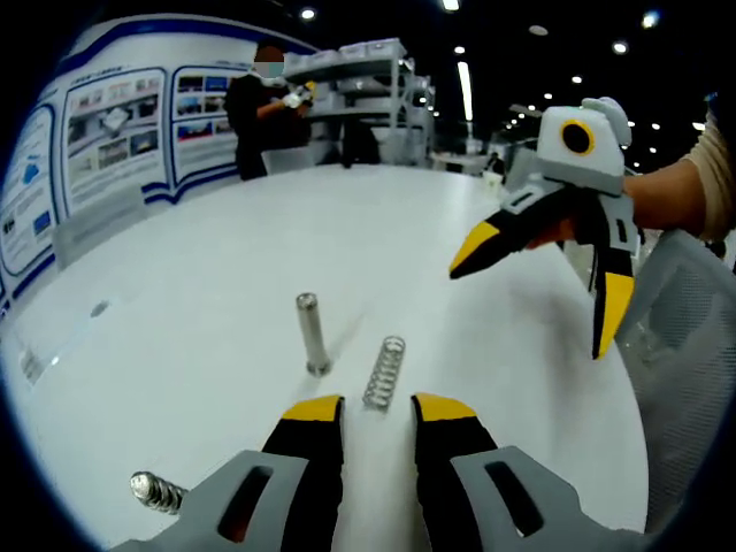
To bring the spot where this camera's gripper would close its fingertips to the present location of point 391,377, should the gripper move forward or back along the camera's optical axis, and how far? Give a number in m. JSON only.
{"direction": "forward", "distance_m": 0.027}

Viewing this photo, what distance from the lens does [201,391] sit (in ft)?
0.404

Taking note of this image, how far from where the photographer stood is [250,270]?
26.1 cm

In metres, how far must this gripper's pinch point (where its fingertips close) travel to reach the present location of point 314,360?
0.049

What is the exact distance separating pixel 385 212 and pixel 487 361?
14.67 inches

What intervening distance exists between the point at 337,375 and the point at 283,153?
55.44 inches

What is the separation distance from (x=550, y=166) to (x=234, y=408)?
28.3 cm

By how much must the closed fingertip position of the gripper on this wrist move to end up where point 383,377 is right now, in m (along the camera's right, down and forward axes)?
(0.004, 0.000, 0.025)

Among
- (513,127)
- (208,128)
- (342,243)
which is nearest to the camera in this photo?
(342,243)

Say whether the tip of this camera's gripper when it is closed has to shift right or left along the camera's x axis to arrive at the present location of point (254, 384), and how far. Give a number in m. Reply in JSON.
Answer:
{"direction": "left", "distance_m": 0.080}

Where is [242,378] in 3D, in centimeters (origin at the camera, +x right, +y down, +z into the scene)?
(-8.7, 6.5, 13.8)

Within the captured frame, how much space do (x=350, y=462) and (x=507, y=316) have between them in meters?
0.181

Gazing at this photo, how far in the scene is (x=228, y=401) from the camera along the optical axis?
0.121 meters

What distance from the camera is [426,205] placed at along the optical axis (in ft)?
1.781

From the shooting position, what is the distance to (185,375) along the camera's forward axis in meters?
0.131

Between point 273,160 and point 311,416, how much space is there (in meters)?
1.380

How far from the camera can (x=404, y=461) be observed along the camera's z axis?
0.100 metres

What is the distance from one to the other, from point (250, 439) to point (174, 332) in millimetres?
133

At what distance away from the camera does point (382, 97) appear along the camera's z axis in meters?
3.033

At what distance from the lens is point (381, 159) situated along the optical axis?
6.576 ft

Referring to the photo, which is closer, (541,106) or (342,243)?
(342,243)

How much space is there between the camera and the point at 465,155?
4.933 metres

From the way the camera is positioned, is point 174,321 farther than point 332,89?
No

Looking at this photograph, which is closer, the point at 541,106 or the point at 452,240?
the point at 452,240

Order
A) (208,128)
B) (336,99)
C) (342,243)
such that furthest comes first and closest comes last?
(336,99) > (208,128) > (342,243)

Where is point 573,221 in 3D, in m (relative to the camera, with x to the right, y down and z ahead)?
(0.188, -0.056, 0.166)

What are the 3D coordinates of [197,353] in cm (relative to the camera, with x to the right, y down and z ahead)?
(-13.7, 5.7, 15.0)
